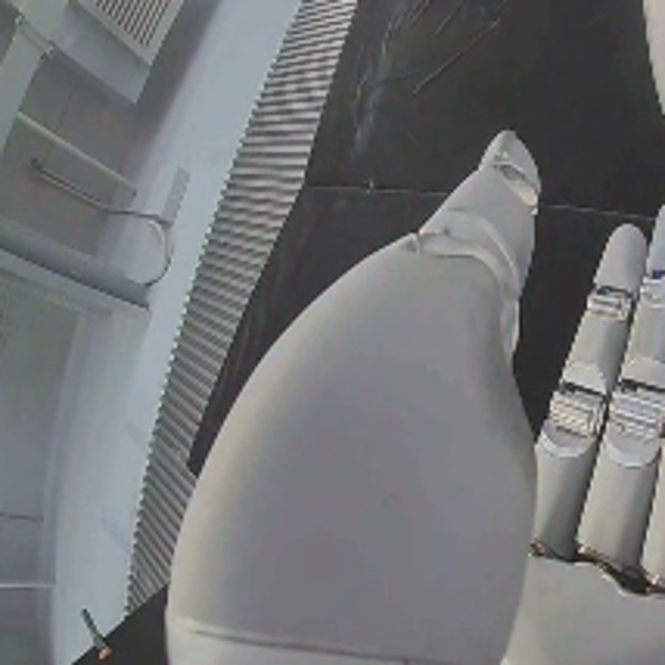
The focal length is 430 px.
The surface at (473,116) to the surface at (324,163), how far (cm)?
43.8 cm

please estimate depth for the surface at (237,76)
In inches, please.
62.6 in

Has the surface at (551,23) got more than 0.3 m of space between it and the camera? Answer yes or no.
yes

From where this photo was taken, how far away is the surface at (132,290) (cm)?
175.8 cm

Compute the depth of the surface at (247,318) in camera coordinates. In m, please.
1.202 m

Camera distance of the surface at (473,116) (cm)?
83.9 cm

